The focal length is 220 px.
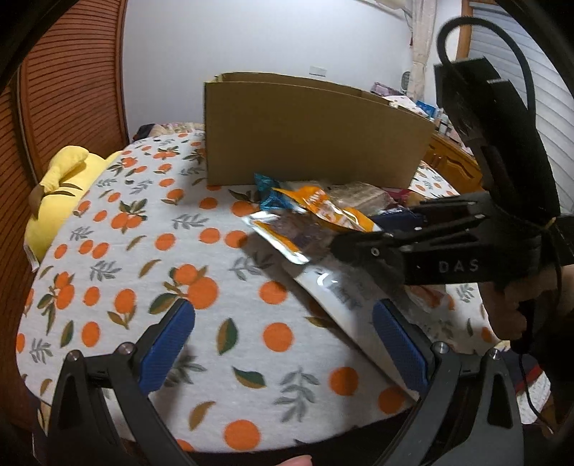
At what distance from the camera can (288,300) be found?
15.6 centimetres

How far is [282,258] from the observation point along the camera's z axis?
18.3cm

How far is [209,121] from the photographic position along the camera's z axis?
189mm

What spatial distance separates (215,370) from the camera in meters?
0.112

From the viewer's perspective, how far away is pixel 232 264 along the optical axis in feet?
0.565

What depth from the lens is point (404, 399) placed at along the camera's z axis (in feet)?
0.342

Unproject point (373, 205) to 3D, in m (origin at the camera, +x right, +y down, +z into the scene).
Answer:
(0.096, -0.035, 0.226)

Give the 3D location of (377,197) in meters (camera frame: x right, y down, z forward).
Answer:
(0.103, -0.046, 0.229)

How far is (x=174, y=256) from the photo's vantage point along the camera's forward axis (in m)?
0.168

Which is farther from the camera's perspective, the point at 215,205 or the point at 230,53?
the point at 230,53

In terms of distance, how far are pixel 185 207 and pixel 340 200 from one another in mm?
161

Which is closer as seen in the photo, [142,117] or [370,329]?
[370,329]

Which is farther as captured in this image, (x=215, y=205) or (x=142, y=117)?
(x=142, y=117)

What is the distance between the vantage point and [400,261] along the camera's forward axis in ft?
0.312

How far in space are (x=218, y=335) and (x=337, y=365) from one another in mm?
80

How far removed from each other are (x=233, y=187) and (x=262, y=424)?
0.767ft

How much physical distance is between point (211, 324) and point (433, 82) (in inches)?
96.07
